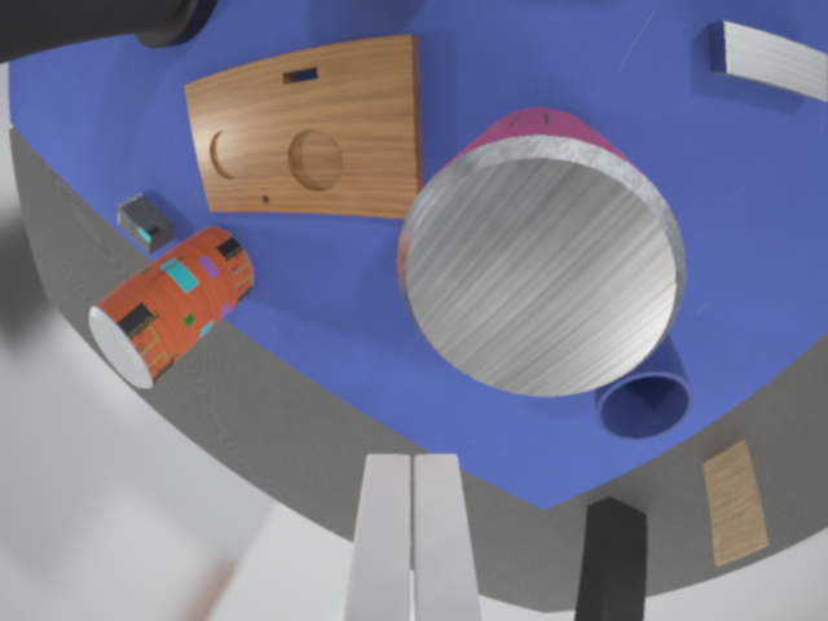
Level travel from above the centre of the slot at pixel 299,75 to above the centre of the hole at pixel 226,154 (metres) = 0.077
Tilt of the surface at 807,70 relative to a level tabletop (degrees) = 0
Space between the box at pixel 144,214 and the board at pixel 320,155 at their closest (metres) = 0.070
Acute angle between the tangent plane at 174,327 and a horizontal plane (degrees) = 90
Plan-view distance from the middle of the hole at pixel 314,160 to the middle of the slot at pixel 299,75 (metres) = 0.049
